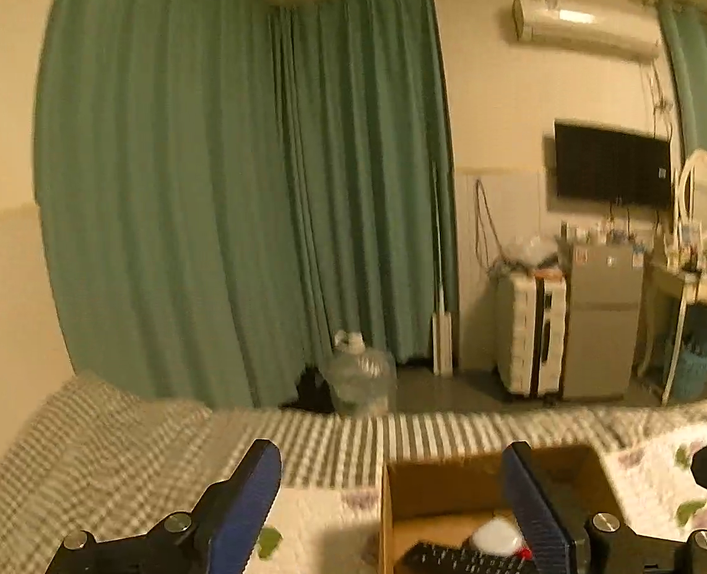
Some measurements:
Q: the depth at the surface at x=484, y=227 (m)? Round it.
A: 2.0
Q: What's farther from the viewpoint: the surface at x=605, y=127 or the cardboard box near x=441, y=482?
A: surface at x=605, y=127
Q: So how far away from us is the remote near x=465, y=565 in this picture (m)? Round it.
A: 0.3
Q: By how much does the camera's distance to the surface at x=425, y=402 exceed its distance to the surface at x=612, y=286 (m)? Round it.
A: 0.4
